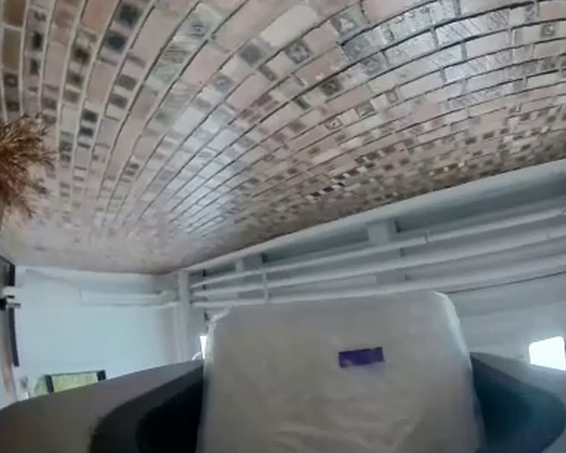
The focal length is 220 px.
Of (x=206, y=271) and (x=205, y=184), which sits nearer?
(x=205, y=184)

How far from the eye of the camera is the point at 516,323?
0.915 m

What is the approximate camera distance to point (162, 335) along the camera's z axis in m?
2.899

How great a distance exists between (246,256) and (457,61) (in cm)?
226.0

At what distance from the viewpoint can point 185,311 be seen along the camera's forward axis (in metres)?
2.858

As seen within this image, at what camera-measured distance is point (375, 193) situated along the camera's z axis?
1.041 m

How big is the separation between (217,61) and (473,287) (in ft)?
5.987

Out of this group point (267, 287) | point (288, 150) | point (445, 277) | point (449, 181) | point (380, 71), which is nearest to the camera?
point (380, 71)

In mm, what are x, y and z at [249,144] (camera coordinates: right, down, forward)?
(-106, -249, 676)

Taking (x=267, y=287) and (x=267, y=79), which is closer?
(x=267, y=79)

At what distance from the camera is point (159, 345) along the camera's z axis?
2822 mm

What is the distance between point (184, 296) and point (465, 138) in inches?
127.32

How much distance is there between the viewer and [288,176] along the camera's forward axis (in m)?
0.878

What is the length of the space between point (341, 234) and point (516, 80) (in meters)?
1.422

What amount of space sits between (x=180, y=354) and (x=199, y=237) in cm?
225.1

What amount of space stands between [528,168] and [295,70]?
3.881 feet

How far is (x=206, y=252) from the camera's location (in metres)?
2.097

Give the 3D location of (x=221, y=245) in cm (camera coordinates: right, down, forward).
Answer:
(-50.7, 14.8, 185.5)

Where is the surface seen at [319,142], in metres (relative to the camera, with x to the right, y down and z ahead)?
(0.107, -0.264, 0.676)

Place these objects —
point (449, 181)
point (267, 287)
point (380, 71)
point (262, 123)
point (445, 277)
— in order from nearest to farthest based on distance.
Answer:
point (380, 71) → point (262, 123) → point (449, 181) → point (445, 277) → point (267, 287)

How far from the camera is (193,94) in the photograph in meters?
0.482

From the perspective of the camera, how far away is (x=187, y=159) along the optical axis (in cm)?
72.5

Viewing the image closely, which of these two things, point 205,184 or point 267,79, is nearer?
point 267,79
